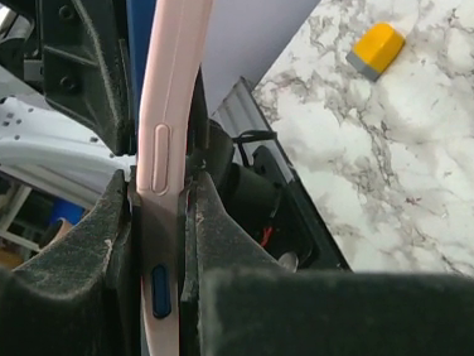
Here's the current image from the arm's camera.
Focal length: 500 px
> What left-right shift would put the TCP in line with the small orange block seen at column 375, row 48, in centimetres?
Right 19.1 centimetres
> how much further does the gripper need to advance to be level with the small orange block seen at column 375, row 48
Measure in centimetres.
28.5 centimetres
